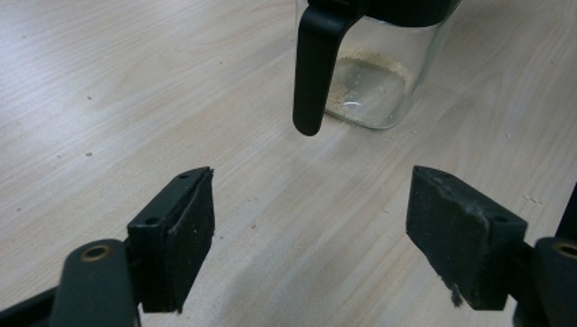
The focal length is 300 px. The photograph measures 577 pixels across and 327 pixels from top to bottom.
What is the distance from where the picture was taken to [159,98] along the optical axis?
195mm

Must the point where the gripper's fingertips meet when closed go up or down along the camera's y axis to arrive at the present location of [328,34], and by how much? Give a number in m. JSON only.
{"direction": "up", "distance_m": 0.058}

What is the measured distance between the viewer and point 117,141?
174 millimetres

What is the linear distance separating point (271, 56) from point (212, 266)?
15.9 centimetres

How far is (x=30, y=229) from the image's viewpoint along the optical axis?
0.457 feet

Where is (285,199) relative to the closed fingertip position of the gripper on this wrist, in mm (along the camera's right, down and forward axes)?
(-11, 11, 36)

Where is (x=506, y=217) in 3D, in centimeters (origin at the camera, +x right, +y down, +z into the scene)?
(4.9, 1.2, 6.5)

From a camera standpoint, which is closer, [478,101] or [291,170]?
[291,170]

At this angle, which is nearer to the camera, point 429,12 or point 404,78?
point 429,12

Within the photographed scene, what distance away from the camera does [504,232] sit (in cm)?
6.3

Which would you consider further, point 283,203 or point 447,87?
point 447,87

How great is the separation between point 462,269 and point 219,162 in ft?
0.409

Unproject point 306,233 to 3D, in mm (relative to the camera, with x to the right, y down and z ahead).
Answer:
(8, 33, 138)

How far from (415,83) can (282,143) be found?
9.8 centimetres

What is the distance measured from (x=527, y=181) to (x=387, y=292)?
0.102 meters

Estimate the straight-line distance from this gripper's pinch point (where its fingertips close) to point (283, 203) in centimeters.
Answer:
3.9

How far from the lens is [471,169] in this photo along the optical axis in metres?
0.160

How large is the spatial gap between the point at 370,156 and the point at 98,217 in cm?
14.4

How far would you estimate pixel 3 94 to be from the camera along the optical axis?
0.198 meters

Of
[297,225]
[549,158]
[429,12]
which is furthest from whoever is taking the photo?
[549,158]

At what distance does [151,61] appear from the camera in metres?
0.220

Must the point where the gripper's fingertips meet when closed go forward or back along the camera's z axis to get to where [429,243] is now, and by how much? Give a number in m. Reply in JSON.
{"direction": "back", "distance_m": 0.027}

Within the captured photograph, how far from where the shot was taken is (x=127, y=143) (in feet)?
0.565

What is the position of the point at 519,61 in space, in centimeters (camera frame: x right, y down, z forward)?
(17.3, -7.6, 22.0)

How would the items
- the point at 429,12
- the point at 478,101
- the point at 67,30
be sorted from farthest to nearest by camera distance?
the point at 67,30 → the point at 478,101 → the point at 429,12

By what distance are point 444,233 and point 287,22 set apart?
22.9 centimetres

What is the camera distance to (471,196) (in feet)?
0.244
